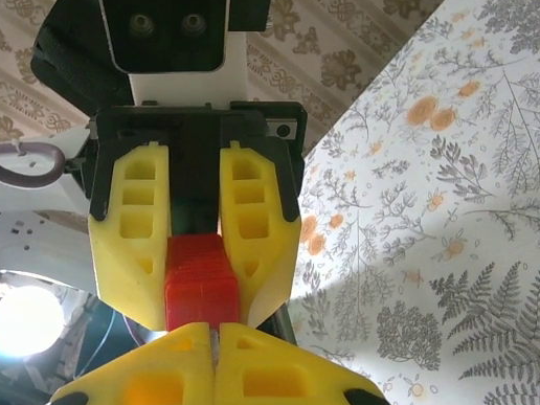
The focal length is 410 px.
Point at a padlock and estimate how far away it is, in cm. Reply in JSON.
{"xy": [202, 284], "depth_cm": 11.1}
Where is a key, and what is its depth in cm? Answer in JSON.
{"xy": [215, 349], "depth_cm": 7.8}
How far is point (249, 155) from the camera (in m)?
0.152
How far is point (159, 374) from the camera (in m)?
0.071
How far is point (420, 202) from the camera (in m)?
0.407
